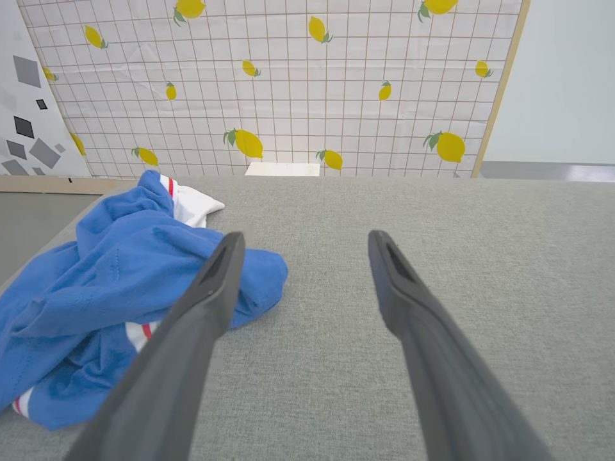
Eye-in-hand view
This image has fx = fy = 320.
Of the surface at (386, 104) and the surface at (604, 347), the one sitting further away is the surface at (386, 104).
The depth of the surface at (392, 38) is 74 centimetres.
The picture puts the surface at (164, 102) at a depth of 86 centimetres.
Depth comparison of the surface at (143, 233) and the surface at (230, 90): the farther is the surface at (230, 90).
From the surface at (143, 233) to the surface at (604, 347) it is 33 centimetres.
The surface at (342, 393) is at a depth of 20 centimetres.
